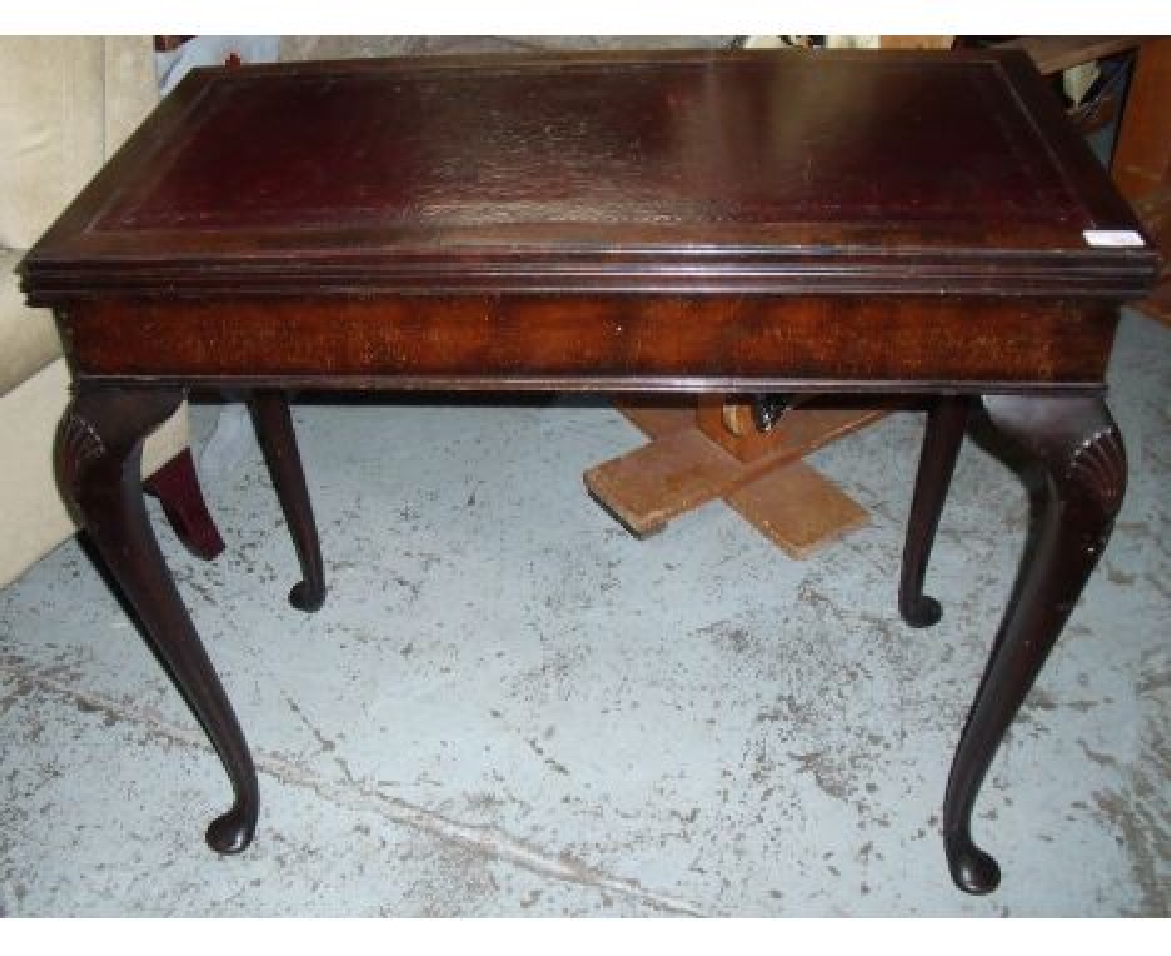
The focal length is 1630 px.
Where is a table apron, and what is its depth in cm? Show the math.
Position in the image: (599, 341)
Edges: (66, 341), (1109, 341)
Size in the image = 1109 − 66 = 1043 px
Real size ≈ 87.5 cm
Depth = focal length × real size ÷ size in the image = 1630 × 87.5 ÷ 1043 = 136.7 cm
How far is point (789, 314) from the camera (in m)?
1.337
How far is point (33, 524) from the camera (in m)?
1.921
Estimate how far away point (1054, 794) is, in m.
1.808
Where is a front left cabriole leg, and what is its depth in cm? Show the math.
Position in the image: (1039, 591)
Edges: (959, 887), (1084, 401)
Size in the image = √((1084 − 959)² + (887 − 401)²) = 502 px
Real size ≈ 43.0 cm
Depth = focal length × real size ÷ size in the image = 1630 × 43.0 ÷ 502 = 139.6 cm
